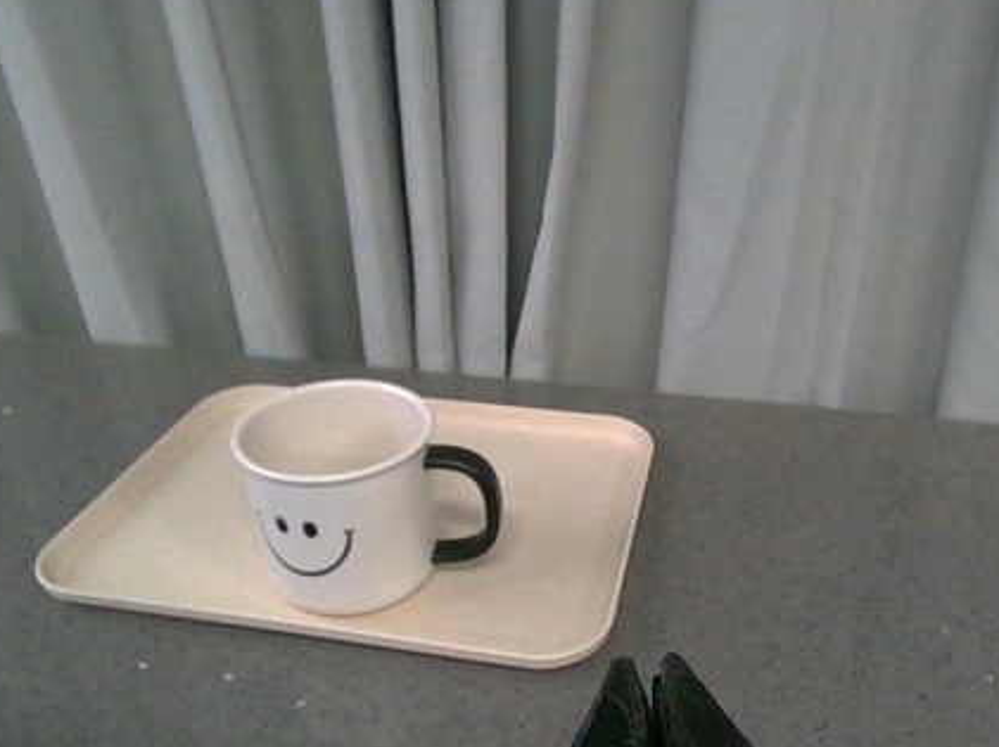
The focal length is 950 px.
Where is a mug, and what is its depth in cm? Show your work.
Pixel: (373, 527)
Endpoints: (257, 522), (480, 455)
Apparent size = sqrt((480 - 257)^2 + (522 - 455)^2) = 233 px
Real size ≈ 10.9 cm
Depth = focal length * real size / apparent size = 950 * 10.9 / 233 = 44.4 cm
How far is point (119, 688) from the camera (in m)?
0.432
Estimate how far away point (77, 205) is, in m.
0.687
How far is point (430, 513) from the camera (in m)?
0.479
